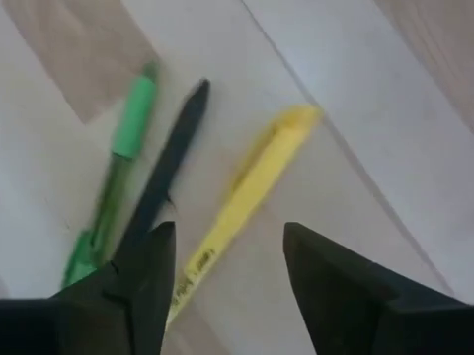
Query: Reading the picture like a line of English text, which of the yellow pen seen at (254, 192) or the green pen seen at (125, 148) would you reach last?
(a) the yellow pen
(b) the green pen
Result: (a) the yellow pen
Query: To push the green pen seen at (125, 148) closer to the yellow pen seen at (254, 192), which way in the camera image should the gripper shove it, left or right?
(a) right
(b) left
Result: (a) right
